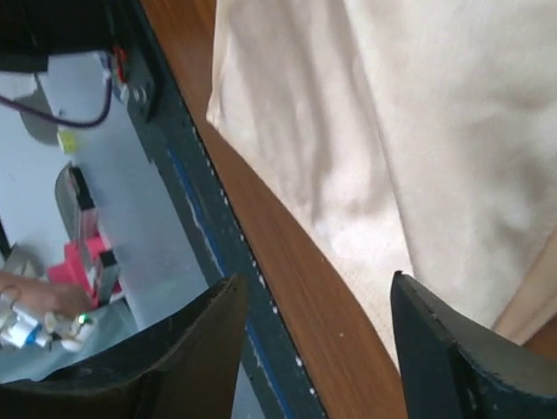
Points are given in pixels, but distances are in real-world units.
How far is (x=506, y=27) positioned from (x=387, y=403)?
20.8cm

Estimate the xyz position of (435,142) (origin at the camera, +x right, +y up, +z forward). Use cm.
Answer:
(6.2, 2.6, 18.4)

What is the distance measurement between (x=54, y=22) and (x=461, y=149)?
1.218ft

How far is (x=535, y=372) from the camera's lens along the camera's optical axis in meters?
0.07

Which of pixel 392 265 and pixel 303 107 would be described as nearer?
pixel 392 265

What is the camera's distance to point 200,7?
325 mm

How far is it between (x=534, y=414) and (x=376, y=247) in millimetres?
185

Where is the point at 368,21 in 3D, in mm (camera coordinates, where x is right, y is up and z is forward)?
(37, 78, 196)

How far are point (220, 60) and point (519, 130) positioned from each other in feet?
0.70

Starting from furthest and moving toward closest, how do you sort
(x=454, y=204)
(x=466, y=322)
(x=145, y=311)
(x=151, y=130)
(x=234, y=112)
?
1. (x=145, y=311)
2. (x=151, y=130)
3. (x=234, y=112)
4. (x=454, y=204)
5. (x=466, y=322)

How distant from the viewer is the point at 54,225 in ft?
7.17

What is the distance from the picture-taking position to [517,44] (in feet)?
0.47

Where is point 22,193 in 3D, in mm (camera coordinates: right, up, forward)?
(-1122, 68, 2197)

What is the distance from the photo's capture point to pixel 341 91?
0.734ft

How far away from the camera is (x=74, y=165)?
0.88m

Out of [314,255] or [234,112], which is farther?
[234,112]

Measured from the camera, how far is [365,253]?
24.4cm

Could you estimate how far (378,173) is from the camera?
0.22 m

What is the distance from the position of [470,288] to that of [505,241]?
0.03 m

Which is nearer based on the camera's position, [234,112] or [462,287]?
[462,287]

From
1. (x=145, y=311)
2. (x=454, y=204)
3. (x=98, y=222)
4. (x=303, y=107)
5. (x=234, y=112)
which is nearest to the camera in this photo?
(x=454, y=204)

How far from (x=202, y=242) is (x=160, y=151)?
97 mm

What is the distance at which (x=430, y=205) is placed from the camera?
19.5 centimetres
